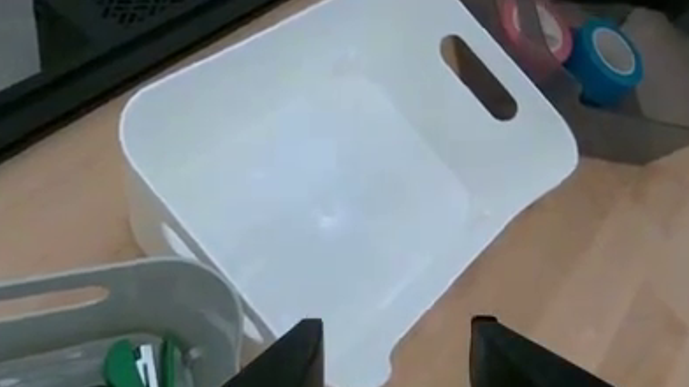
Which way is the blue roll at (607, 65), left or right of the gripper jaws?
right

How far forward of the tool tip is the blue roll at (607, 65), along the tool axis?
around 35 centimetres

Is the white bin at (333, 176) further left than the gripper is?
yes

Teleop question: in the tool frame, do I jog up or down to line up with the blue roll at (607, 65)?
up

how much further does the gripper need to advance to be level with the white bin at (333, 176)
around 22 centimetres

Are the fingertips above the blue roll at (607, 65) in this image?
no

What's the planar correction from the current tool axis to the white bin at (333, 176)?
left: 2 centimetres, then down: 2 centimetres

